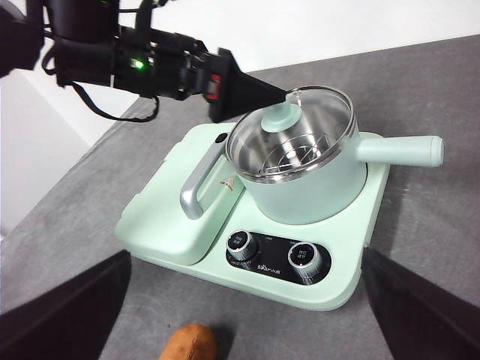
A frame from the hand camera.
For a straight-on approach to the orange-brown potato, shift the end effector 59 mm to the left and 230 mm down.
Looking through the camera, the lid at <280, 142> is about 404 mm away.
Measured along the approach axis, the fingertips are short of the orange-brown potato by 177 mm.
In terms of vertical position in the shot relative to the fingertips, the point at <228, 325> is further down.
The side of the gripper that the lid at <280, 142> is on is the right.
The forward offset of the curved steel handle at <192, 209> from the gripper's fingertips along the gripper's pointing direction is 290 mm.
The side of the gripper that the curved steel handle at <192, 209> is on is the left.
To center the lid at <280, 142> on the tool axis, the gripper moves 41 mm to the right and 33 mm down.
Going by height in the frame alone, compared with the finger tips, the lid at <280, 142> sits higher.
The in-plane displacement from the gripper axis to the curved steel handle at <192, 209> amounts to 70 mm to the left and 124 mm down.
